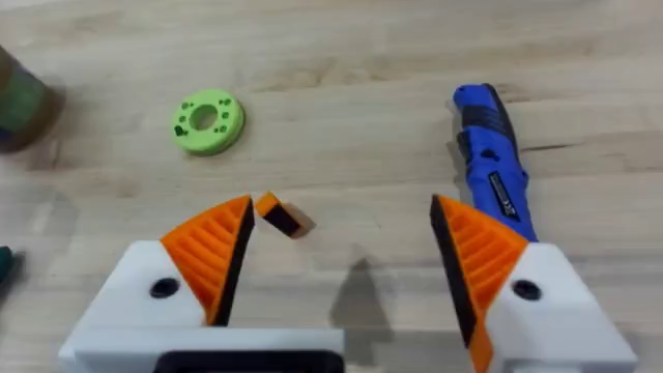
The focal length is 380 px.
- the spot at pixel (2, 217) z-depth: 49.0 centimetres
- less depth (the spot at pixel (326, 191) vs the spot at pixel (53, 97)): the spot at pixel (326, 191)
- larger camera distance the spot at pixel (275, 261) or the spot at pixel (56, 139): the spot at pixel (56, 139)
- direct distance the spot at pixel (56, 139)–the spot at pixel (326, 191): 39.6 centimetres
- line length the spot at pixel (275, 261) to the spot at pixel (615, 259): 32.4 centimetres
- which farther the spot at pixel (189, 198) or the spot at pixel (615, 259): the spot at pixel (189, 198)
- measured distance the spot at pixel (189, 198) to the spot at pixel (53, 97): 28.9 centimetres
